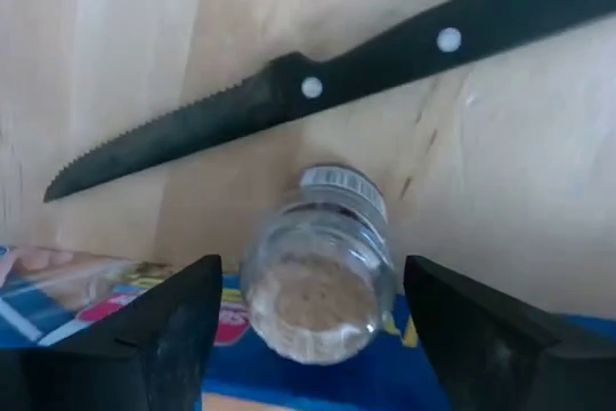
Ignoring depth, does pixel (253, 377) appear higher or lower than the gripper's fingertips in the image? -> In the image, pixel (253, 377) appears lower than the gripper's fingertips.
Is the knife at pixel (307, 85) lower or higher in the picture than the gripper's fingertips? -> The knife at pixel (307, 85) is higher in the picture.
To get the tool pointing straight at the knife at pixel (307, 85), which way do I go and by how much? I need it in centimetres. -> Correction is 0.2 cm to the left and 5.1 cm up.
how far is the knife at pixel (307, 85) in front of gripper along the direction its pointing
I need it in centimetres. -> 2.2 cm from the fingertips.
